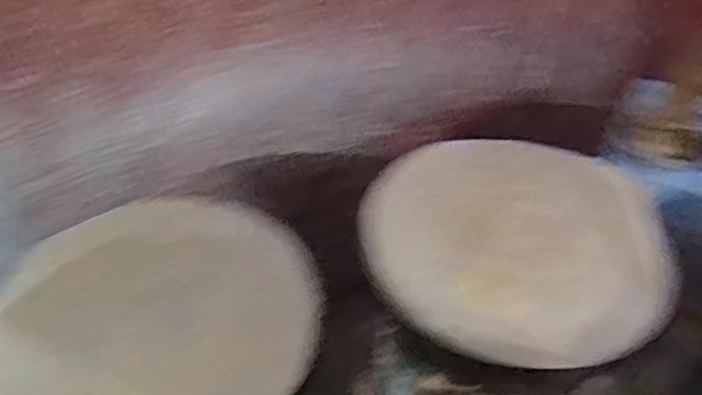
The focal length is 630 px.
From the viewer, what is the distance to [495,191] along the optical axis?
0.91m

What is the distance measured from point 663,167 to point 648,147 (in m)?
0.04

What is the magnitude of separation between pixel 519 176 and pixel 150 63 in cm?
61.7

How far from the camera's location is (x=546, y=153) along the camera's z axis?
0.96 m

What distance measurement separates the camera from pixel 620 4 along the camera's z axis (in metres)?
1.29

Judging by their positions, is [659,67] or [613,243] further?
[659,67]

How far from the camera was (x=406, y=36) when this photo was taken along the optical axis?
4.062 feet

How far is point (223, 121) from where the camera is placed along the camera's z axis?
117.0 cm

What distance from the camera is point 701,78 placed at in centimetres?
136.9

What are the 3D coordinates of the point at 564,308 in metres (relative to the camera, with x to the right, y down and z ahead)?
(0.261, 0.136, 0.762)

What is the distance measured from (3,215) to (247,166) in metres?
0.45

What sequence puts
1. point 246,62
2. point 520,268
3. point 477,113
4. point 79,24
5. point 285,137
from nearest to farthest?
point 520,268 < point 79,24 < point 246,62 < point 285,137 < point 477,113

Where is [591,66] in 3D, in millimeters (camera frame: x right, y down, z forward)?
(541, -296, 1416)

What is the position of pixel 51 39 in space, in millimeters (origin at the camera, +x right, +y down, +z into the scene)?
(-437, -230, 923)

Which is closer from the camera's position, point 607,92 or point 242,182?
point 242,182

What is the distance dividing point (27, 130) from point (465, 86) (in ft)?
2.74

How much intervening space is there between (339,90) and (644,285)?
0.68 metres

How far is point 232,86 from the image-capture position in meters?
1.14

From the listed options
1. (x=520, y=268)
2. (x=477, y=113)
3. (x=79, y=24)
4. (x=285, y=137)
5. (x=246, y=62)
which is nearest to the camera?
(x=520, y=268)

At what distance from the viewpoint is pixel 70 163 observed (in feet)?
3.62

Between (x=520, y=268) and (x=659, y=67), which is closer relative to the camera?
(x=520, y=268)

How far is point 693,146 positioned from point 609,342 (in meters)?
0.47

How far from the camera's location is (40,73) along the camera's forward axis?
3.116ft
